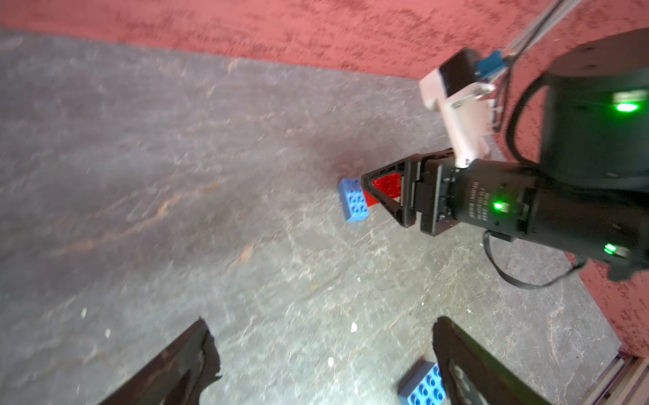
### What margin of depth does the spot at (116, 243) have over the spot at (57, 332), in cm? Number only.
4.2

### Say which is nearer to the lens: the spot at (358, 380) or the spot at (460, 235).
spot at (358, 380)

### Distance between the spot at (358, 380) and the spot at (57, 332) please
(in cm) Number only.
30.9

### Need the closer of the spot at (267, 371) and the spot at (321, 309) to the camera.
spot at (267, 371)

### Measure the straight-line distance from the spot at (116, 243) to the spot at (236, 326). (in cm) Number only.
15.6

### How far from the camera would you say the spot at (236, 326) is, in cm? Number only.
25.8

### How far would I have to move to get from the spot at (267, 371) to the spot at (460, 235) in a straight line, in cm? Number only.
40.1

